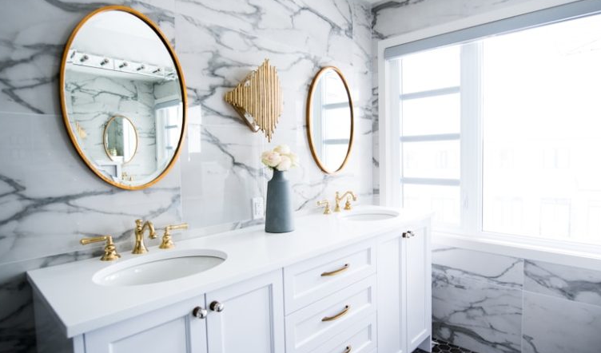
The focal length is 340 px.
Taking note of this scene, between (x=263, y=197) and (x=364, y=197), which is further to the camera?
(x=364, y=197)

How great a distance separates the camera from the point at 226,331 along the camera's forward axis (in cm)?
115

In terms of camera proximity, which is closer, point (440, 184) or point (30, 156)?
point (30, 156)

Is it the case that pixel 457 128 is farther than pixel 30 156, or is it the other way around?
pixel 457 128

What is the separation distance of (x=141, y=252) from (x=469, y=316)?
2074 mm

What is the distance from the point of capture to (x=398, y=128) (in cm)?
268

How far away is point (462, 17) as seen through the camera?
222 centimetres

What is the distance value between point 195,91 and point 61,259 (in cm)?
88

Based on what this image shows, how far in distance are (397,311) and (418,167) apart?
1138 millimetres

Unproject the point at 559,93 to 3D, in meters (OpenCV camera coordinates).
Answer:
(1.58, -0.51, 1.99)

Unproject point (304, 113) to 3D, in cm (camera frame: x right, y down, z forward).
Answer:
(3, -41, 222)

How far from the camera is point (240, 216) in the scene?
6.13ft

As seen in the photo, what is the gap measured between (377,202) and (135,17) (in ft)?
6.66

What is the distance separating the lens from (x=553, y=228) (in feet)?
6.71

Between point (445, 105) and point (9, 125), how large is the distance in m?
2.39

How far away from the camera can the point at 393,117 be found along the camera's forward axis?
270 centimetres

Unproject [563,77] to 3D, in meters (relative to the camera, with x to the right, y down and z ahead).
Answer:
(1.58, -0.59, 1.97)

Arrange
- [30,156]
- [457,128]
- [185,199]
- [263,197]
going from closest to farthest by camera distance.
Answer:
[30,156] < [185,199] < [263,197] < [457,128]

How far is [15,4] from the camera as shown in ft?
4.05

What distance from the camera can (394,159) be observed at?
270 centimetres

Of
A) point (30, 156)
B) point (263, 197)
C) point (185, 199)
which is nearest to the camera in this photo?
point (30, 156)

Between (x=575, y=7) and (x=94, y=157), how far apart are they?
249 cm

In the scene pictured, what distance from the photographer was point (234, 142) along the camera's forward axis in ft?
6.03
